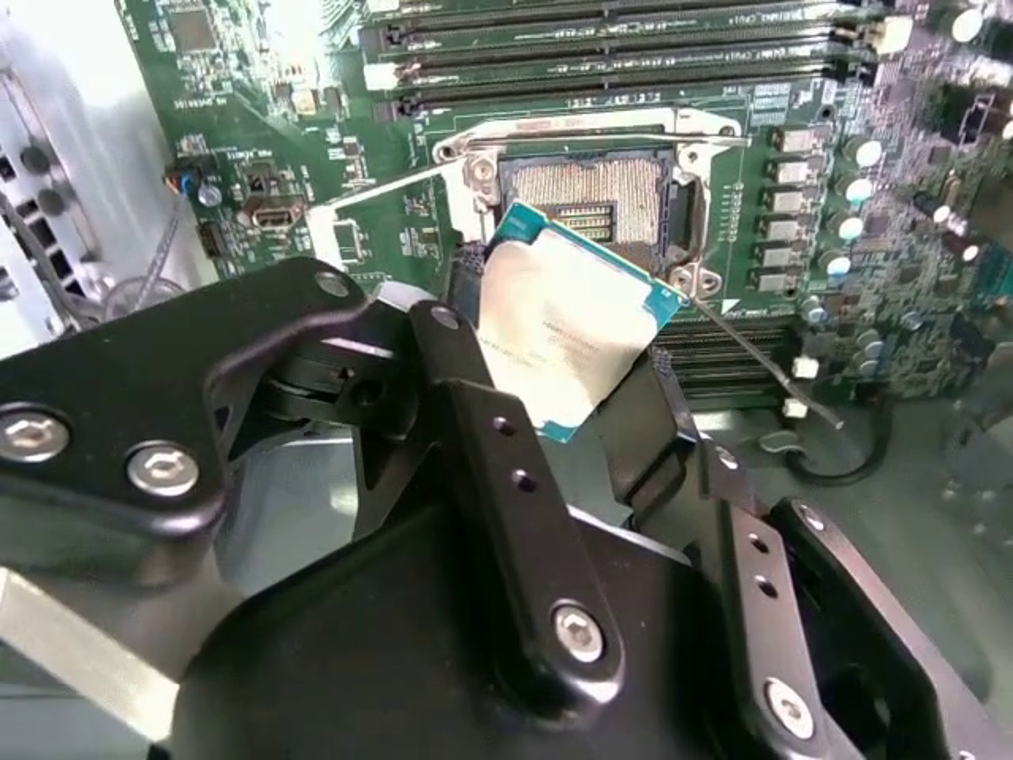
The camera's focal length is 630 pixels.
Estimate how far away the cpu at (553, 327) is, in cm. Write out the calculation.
Physical span: about 4.2 cm
Edges: (482, 285), (627, 372)
Span in the image = sqrt((627 - 482)^2 + (372 - 285)^2) = 169 px
Depth = focal length * physical span / span in the image = 630 * 4.2 / 169 = 15.7 cm
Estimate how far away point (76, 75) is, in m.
0.22
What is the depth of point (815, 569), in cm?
11.0
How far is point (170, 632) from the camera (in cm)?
6.0
